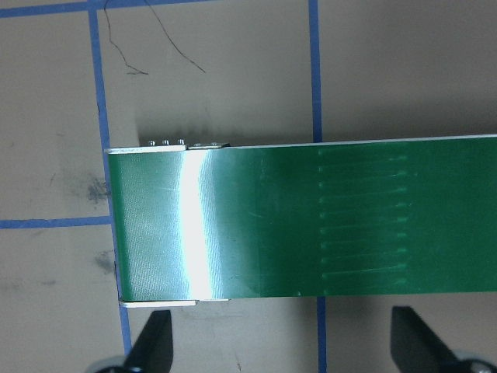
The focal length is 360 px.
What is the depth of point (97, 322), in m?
0.449
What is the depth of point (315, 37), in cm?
39.2
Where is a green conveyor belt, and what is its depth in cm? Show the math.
Location: (387, 217)
Endpoints: (302, 145), (308, 295)
Apparent size = √((308 − 302)² + (295 − 145)²) = 150 px
Physical size ≈ 14.7 cm
Distance from the camera = focal length × physical size / apparent size = 360 × 14.7 / 150 = 35.3 cm
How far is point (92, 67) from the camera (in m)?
0.406
